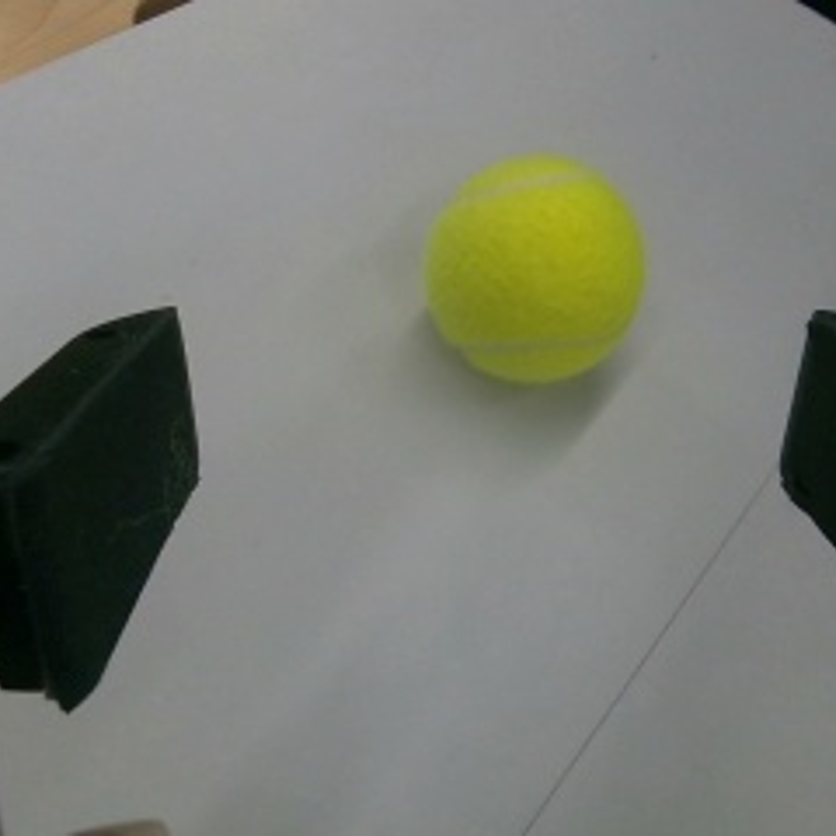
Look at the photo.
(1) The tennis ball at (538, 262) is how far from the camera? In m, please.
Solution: 0.202 m
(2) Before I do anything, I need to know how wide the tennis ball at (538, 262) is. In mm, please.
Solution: 62 mm
